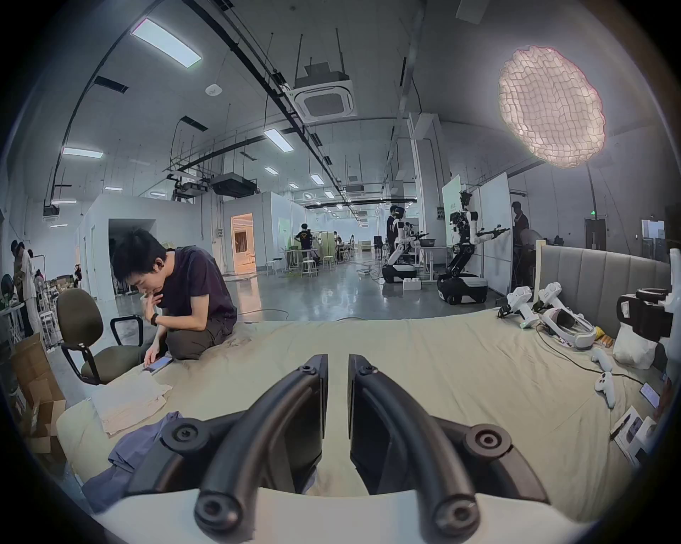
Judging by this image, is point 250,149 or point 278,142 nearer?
point 278,142

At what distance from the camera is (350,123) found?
17.338ft

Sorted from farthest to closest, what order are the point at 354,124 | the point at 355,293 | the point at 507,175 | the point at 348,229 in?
the point at 348,229
the point at 354,124
the point at 355,293
the point at 507,175

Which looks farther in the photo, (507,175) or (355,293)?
(355,293)

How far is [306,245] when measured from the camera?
6527mm

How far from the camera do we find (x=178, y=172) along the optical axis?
417.0 cm

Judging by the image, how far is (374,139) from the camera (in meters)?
5.888

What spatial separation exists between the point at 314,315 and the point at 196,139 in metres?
6.766

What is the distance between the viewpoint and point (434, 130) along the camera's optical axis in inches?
190.27

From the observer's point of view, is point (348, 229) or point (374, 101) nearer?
point (374, 101)

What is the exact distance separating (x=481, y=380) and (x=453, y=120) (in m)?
7.401

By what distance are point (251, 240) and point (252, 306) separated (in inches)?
187.26

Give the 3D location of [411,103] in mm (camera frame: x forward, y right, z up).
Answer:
(4082, 1960, 4724)

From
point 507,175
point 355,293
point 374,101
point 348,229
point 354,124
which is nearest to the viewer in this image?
point 507,175

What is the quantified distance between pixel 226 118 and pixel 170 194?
3442 millimetres

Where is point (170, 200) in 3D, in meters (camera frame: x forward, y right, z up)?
(5.006, -5.876, 2.494)

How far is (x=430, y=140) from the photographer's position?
494.5 cm

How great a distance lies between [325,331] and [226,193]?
7.177 metres

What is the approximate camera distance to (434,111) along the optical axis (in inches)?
168.99

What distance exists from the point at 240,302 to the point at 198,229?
5020 millimetres

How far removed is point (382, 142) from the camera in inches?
234.01

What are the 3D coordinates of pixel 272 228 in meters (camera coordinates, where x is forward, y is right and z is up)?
(6.499, -2.320, 1.518)

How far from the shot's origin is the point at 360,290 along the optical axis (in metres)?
3.690
